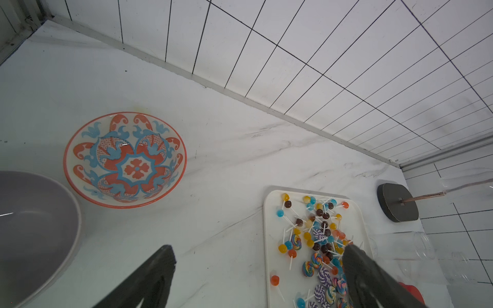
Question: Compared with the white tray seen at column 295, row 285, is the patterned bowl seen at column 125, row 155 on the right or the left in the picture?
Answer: Left

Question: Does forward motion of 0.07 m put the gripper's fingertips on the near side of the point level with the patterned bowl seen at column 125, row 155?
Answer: Yes

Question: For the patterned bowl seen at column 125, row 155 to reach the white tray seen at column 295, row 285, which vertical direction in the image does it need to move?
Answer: Down

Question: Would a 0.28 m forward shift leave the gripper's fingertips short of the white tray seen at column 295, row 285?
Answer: No

